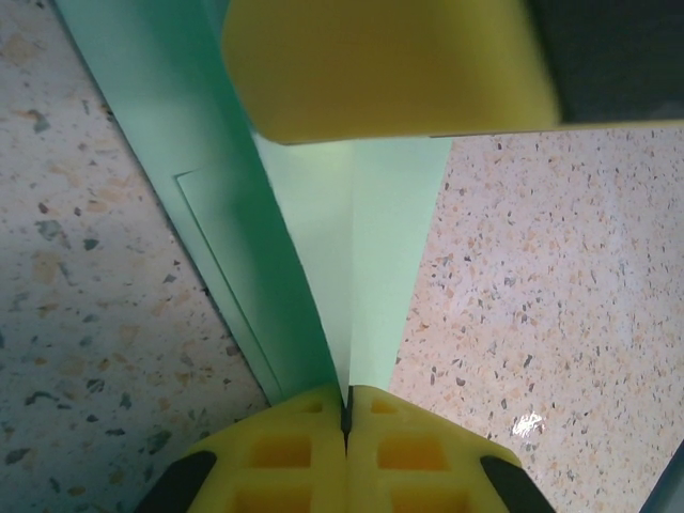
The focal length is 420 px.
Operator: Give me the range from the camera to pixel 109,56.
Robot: 7.2 cm
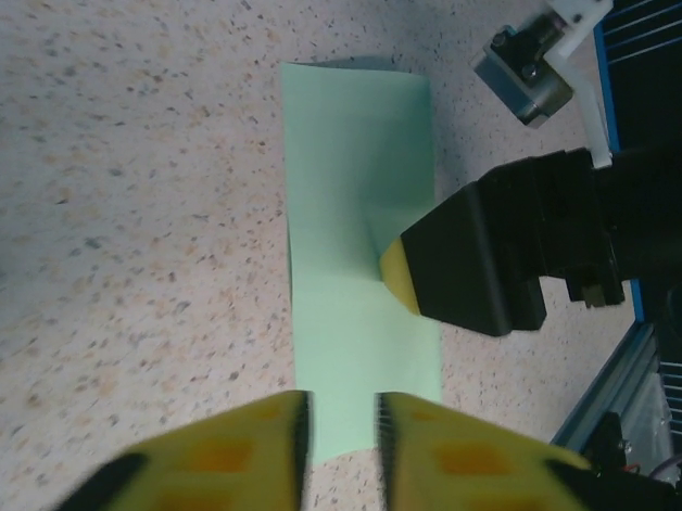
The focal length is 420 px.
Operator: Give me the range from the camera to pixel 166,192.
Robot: 16.0 cm
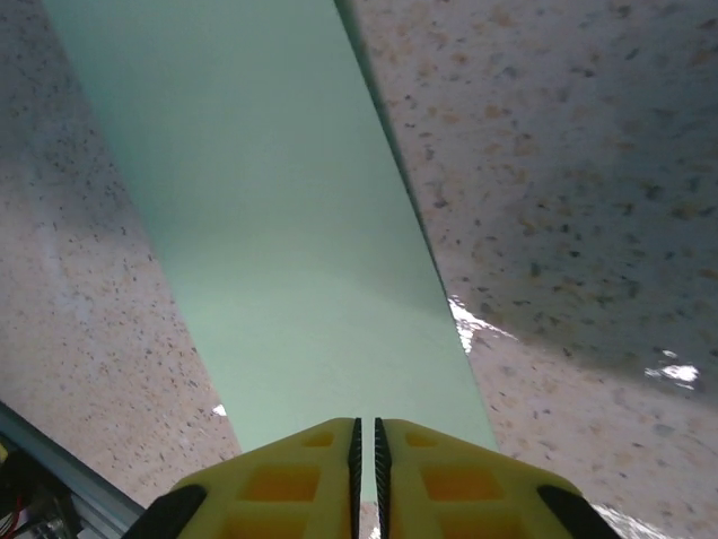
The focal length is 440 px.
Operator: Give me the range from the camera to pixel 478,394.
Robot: 11.8 cm
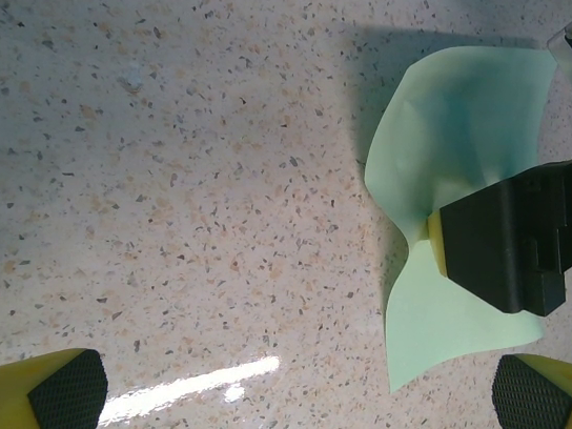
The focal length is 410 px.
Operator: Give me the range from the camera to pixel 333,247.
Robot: 19.9 cm
